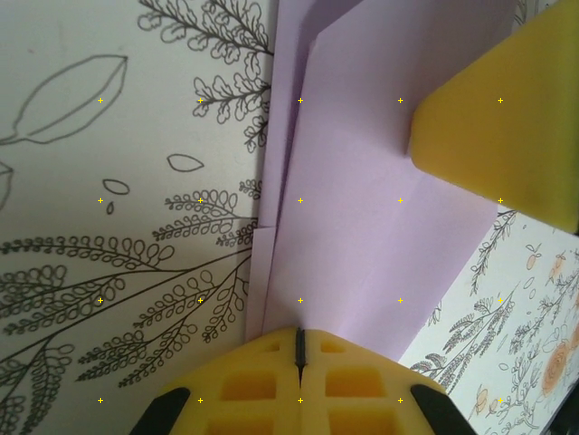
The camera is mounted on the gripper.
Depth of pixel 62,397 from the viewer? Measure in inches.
Looks like 2.6 in.
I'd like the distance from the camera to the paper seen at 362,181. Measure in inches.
That's 3.5 in.
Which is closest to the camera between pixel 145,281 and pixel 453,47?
Pixel 145,281.
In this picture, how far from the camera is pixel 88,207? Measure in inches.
Roughly 2.4 in.
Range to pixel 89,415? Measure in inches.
2.7 in from the camera.
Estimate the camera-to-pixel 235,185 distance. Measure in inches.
The depth is 3.0 in.
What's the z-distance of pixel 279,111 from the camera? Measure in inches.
I'd estimate 3.1 in.
